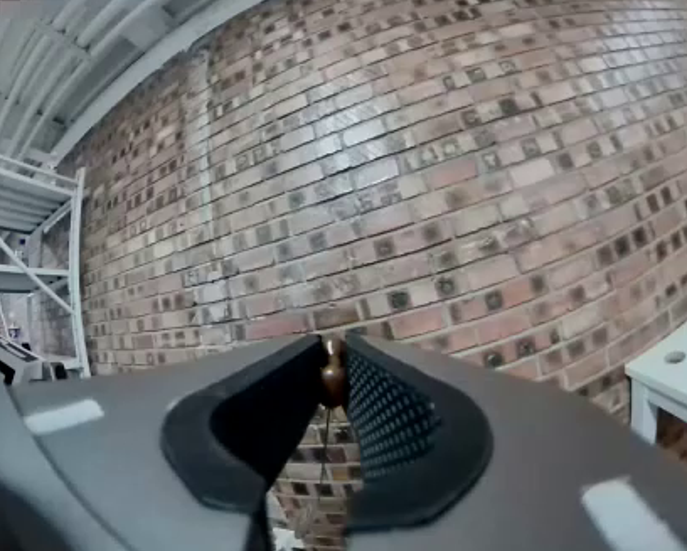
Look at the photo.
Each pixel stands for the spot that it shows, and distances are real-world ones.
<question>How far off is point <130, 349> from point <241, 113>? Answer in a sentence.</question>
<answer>Measured point to point, point <241, 113> and point <130, 349> are 980 mm apart.</answer>
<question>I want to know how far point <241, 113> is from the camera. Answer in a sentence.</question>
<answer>The camera depth at point <241, 113> is 672 mm.</answer>
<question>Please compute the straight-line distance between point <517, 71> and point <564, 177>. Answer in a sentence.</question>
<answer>The direct distance between point <517, 71> and point <564, 177> works out to 314 mm.</answer>
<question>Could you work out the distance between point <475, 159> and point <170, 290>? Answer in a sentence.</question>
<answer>The estimated distance from point <170, 290> to point <475, 159> is 970 mm.</answer>
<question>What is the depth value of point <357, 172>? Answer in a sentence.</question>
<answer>Point <357, 172> lies at roughly 589 mm from the camera.</answer>
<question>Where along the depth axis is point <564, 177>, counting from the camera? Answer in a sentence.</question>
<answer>In camera coordinates, point <564, 177> has a depth of 465 mm.</answer>
